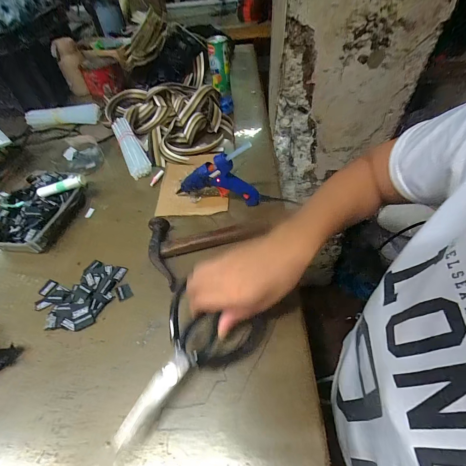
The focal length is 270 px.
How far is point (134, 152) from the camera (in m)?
0.548
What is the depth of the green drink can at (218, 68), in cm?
70.4
